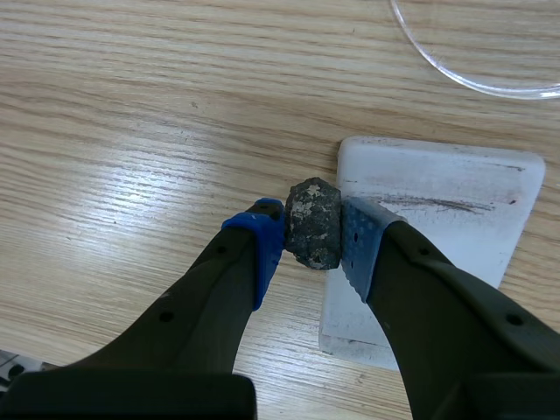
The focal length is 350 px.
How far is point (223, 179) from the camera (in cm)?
14.3
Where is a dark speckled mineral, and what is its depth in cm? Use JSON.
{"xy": [313, 200], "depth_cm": 12.9}
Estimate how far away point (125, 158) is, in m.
0.151
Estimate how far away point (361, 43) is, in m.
0.108
